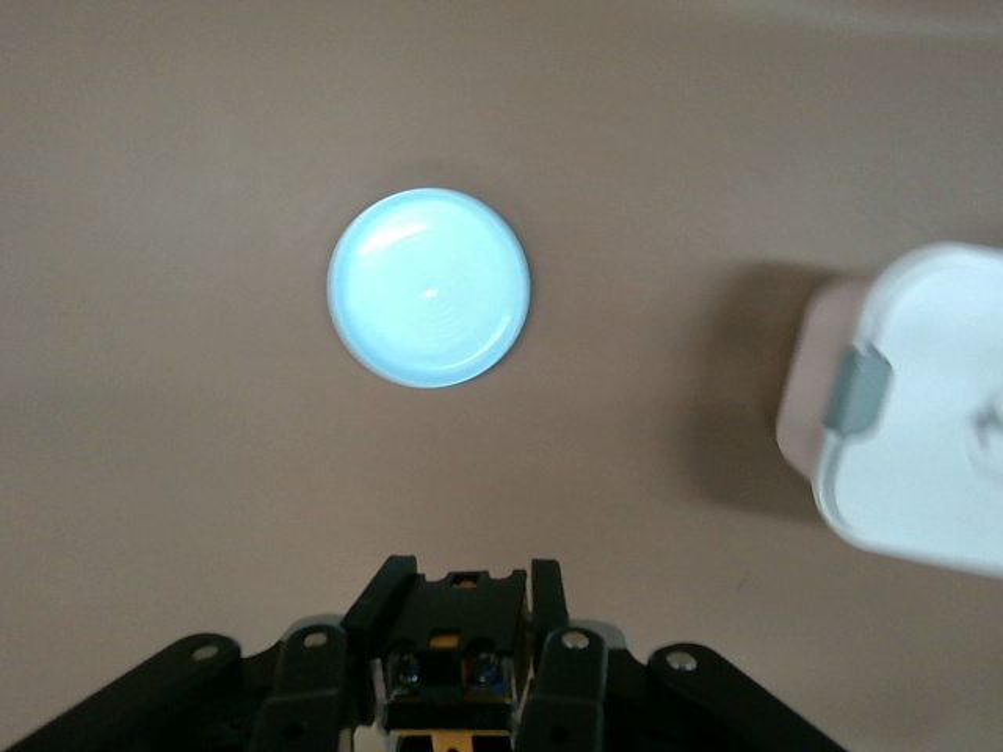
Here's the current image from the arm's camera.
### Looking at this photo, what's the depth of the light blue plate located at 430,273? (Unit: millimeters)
585

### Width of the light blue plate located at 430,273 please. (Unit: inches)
7.5

